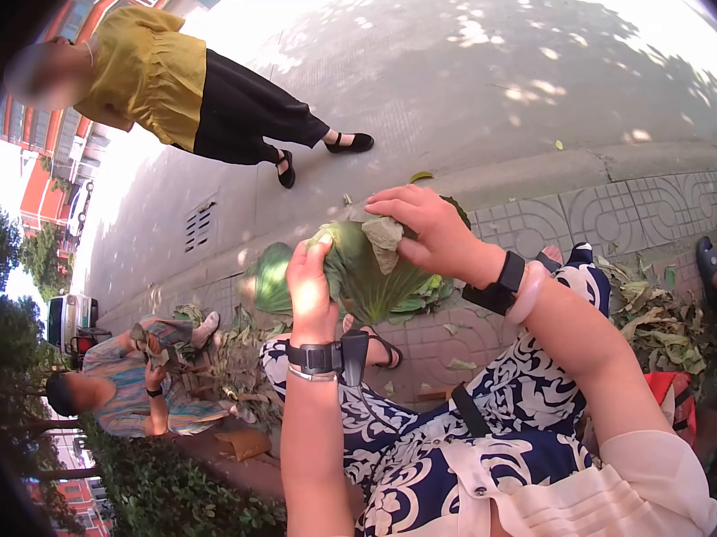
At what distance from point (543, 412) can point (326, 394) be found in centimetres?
31.8

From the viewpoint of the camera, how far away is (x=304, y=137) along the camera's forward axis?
1.065m

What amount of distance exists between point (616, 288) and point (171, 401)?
1609mm

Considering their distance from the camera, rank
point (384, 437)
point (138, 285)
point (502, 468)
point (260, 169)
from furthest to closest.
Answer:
point (138, 285) > point (260, 169) > point (384, 437) > point (502, 468)

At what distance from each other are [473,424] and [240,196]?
1.602 meters

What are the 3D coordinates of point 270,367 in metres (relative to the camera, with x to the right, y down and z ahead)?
(-0.166, 0.183, 0.471)

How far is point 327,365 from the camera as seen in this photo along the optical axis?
31.7cm

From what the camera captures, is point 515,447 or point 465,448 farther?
point 465,448

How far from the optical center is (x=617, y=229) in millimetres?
574

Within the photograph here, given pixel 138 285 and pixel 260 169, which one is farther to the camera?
pixel 138 285

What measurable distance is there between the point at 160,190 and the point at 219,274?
65.11 inches

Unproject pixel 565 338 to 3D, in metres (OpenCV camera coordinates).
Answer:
(0.224, 0.076, 0.230)

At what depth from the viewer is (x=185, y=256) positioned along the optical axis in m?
1.723

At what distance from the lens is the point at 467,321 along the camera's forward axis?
2.563 feet

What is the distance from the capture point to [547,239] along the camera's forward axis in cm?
69.3

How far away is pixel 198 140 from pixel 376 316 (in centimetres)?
91.4

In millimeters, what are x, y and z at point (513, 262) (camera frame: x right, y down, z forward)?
(171, -8, 271)

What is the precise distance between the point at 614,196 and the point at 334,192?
1.117 m

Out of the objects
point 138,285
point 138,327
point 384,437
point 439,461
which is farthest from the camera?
point 138,285

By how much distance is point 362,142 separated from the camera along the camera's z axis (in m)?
1.106

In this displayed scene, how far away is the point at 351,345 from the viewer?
0.326 meters

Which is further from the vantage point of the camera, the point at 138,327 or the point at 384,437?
the point at 138,327

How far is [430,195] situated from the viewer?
30.5 centimetres
